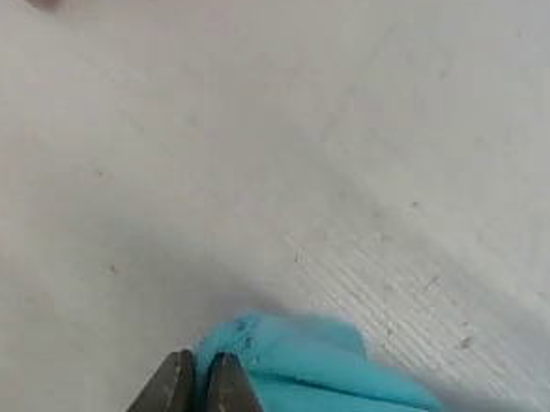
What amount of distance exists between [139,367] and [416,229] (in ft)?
0.488

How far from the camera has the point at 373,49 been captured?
1.198ft

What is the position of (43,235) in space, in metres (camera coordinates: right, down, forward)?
(-0.114, 0.014, 0.355)

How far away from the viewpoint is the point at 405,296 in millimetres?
350

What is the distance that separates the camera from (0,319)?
35.0 centimetres

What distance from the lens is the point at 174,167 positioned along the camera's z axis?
0.359 metres

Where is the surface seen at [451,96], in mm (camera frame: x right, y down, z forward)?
(84, -51, 362)

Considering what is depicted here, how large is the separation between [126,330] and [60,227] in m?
0.060

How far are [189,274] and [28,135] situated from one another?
0.106 metres

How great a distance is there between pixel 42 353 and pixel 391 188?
188 mm

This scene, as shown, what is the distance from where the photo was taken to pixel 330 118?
1.185 feet

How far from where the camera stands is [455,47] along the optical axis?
0.365m

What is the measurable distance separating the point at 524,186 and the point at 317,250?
0.103 m

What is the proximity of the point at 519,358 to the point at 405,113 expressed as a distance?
128 mm

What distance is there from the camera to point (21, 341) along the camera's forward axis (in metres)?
0.349

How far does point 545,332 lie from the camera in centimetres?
34.8

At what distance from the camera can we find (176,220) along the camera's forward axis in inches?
14.01

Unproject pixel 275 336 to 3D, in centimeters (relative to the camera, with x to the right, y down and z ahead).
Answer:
(0.0, 6.1, 33.9)
